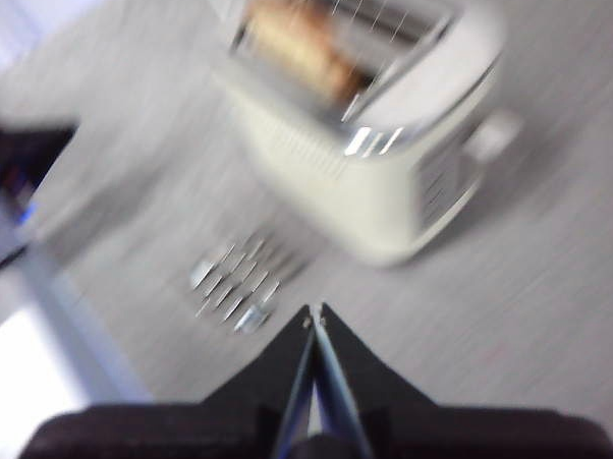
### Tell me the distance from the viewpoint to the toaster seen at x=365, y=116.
34.1 centimetres

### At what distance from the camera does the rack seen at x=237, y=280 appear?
50.8 centimetres

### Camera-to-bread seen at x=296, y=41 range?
39.1 centimetres

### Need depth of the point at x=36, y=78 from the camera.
83.2 centimetres

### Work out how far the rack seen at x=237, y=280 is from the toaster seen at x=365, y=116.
24.8 centimetres

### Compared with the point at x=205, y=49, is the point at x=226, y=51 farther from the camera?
no

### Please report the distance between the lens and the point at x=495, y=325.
41.5 centimetres

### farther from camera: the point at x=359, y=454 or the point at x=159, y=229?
the point at x=159, y=229

